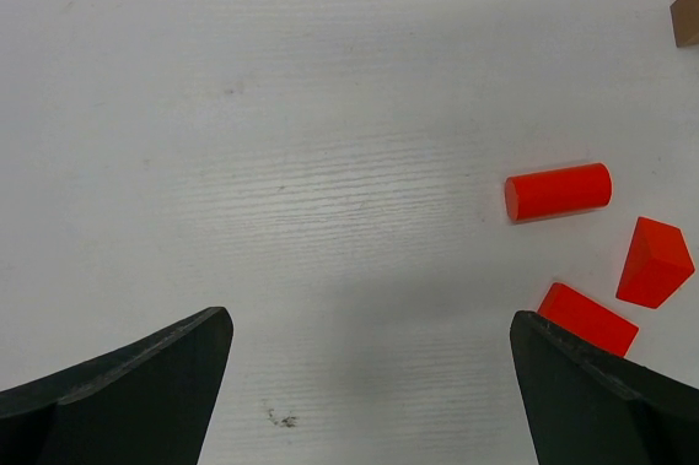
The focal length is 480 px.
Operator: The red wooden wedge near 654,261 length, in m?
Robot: 0.046 metres
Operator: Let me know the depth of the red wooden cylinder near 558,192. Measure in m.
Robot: 0.246 metres
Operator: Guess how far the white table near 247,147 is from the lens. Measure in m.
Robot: 0.263 metres
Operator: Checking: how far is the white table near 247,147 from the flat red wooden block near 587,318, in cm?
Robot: 20.7 centimetres
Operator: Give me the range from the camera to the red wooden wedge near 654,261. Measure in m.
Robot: 0.246 metres
